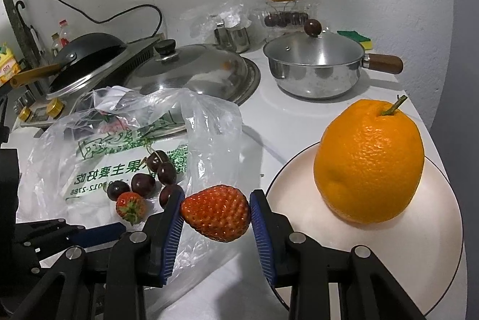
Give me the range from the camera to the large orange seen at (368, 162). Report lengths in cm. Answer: 11.1 cm
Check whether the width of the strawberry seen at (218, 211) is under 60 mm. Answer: yep
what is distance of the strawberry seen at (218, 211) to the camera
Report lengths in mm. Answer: 107 mm
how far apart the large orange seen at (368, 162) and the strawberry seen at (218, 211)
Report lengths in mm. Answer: 94 mm
